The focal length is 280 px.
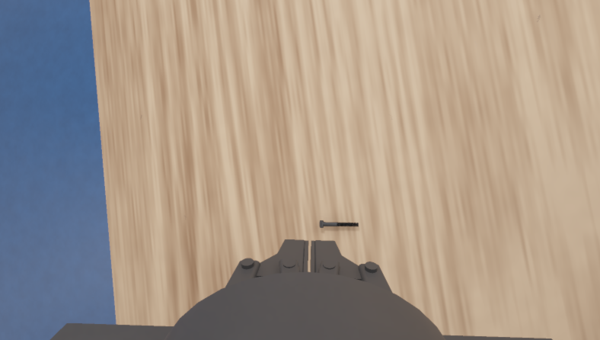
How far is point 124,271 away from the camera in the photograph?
24.5cm

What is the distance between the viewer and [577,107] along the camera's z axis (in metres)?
0.155

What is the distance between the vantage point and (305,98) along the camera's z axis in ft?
0.668

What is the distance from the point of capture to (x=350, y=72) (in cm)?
19.5

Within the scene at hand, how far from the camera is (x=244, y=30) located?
22.1cm

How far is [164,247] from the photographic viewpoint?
9.20 inches

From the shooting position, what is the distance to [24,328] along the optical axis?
129.2 centimetres

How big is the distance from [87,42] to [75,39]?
3.00 inches

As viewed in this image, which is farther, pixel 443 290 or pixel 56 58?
pixel 56 58

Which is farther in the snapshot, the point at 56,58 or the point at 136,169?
the point at 56,58

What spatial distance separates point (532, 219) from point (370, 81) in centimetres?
13.0

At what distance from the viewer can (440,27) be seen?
179 mm

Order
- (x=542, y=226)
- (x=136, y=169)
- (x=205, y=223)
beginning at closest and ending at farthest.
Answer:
(x=542, y=226)
(x=205, y=223)
(x=136, y=169)

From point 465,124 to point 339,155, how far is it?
3.24 inches

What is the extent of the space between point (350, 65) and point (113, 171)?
0.734ft

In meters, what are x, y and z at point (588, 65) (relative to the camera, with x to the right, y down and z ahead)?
(0.166, -0.060, 0.154)

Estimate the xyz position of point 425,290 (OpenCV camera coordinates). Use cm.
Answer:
(8.1, 7.7, 17.4)
